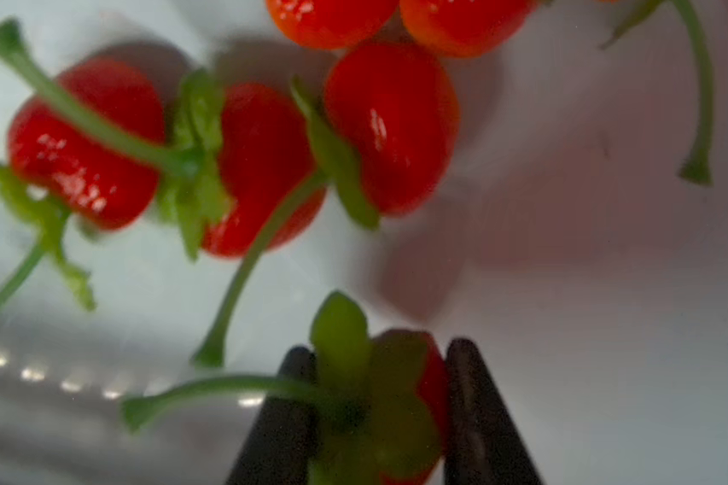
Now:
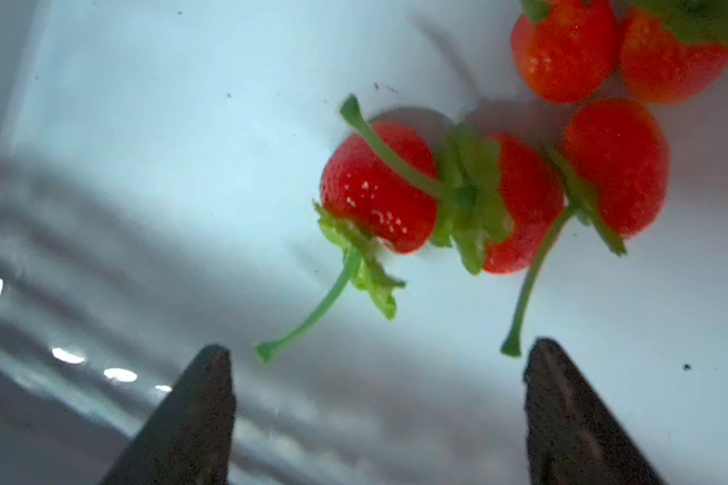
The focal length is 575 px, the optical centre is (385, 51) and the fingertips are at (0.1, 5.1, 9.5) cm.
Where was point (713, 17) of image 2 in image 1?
out of view
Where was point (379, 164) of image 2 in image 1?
[64, 120]
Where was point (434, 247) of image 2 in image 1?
[149, 224]
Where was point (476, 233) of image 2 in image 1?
[196, 211]
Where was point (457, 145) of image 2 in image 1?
[189, 97]
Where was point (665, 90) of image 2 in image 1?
[453, 41]
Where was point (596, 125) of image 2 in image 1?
[356, 81]
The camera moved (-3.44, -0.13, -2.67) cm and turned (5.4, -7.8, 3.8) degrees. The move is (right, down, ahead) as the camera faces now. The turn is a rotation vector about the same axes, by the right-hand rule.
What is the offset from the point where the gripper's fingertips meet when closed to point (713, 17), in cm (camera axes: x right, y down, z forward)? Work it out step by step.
In image 1: out of view, so can't triangulate
Depth ≈ 11.1 cm
Right of the camera = (x - centre x) × depth / focal length = (713 - 385) × 11.1 / 575 = 6.3 cm
Down from the camera = (y - centre y) × depth / focal length = (17 - 51) × 11.1 / 575 = -0.7 cm
From the fingertips = (right, down, depth) - fingertips = (6.3, -0.7, 11.1) - (0.1, 5.1, 9.5) = (6.2, -5.8, 1.6) cm
Between the fingers? no
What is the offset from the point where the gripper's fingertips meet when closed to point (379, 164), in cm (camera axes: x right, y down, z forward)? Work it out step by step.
In image 1: (64, 120)
Lens distortion: small
Corrected for the turn = (64, 120) rotated by (-5.4, 7.8, -3.8) degrees = (162, 187)
Shift in x = 162 - 379 = -217 px
Pixels from centre = 162 - 385 = -223 px
Depth = (focal length × move right - pixels from centre × move ahead) / shift = (575 × (-3.44) - (-223) × (-2.67)) / (-217) = (-1978 - 595.41) / (-217) = -2573.41 / (-217) = 11.9 cm
Right of the camera = (x - centre x) × depth / focal length = (379 - 385) × 11.9 / 575 = -0.1 cm
Down from the camera = (y - centre y) × depth / focal length = (164 - 51) × 11.9 / 575 = 2.3 cm
From the fingertips = (right, down, depth) - fingertips = (-0.1, 2.3, 11.9) - (0.1, 5.1, 9.5) = (-0.2, -2.8, 2.4) cm
Between the fingers? no
